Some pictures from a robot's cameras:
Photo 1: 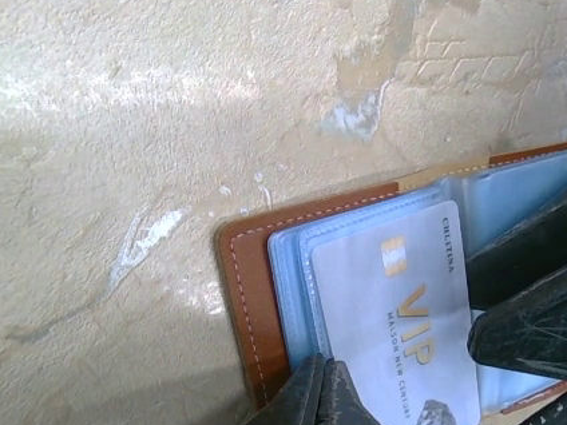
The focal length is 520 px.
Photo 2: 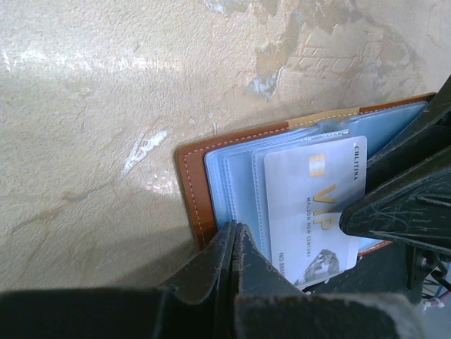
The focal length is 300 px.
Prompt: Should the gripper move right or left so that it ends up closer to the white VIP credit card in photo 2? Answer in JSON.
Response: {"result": "right"}

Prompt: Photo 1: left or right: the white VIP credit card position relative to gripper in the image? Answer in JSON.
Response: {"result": "right"}

